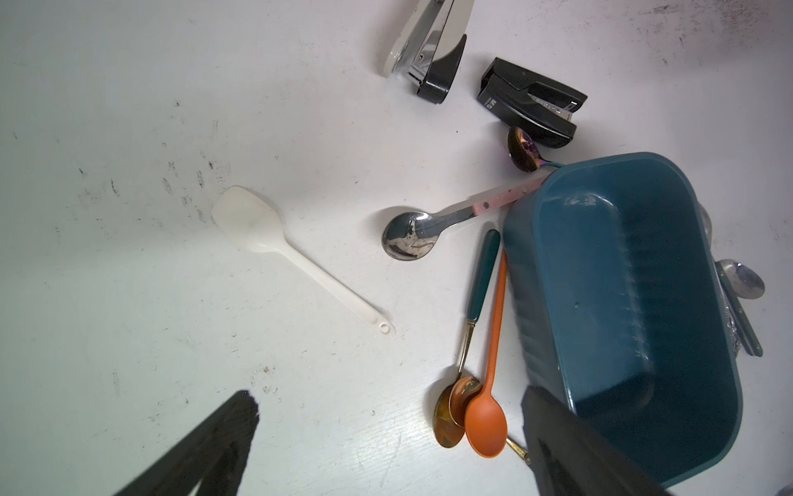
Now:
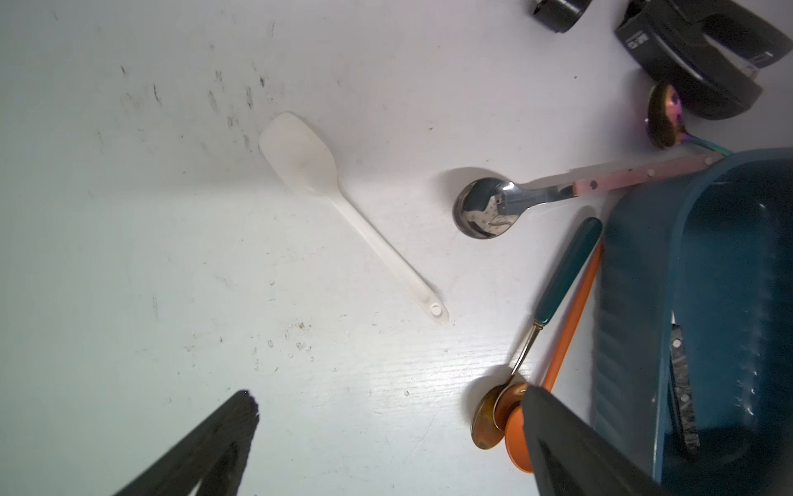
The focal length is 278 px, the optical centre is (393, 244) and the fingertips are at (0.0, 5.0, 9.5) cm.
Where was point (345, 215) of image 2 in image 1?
[295, 262]
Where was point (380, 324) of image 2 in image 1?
[338, 352]
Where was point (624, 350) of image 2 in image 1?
[536, 327]
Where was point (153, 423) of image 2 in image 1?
out of view
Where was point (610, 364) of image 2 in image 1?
[532, 343]
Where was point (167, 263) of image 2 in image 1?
[127, 336]
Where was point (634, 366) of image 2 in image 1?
[543, 338]
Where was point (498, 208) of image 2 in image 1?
[417, 234]
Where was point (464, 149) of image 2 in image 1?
[385, 194]
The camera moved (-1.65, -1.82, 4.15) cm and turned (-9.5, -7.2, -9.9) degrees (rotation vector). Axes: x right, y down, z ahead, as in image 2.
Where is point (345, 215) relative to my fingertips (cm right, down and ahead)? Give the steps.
Same point in image 1: (295, 262)
Lens distortion: small, but non-square pixels can throw off triangulation
Estimated depth ≈ 20.6 cm
Right of the camera ≈ -3.5 cm
Down from the camera ≈ -2.0 cm
From the fingertips = (right, down, depth) - fingertips = (-3.5, -2.0, 20.6) - (0.0, 5.0, 9.5) = (-3.5, -7.0, 11.1) cm
Would the fingertips close on that exact spot? no
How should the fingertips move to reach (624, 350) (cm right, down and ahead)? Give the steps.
Same point in image 1: (536, 327)
Lens distortion: small
With the camera's turn undone = (536, 327) rotated by (9.5, 7.2, 9.9) degrees = (562, 310)
Disparity in x = 562 - 624 = -62 px
Pixels from centre = 562 - 393 = 169 px
Depth = (focal length * move right - pixels from centre * move ahead) / disparity = (278 * (-1.65) - 169 * 4.15) / (-62) = (-458.7 - 701.35) / (-62) = -1160.05 / (-62) = 18.7 cm
Right of the camera ≈ 15.6 cm
Down from the camera ≈ 6.7 cm
From the fingertips = (right, down, depth) - fingertips = (15.6, 6.7, 18.7) - (0.0, 5.0, 9.5) = (15.6, 1.7, 9.2) cm
Would the fingertips close on that exact spot? no
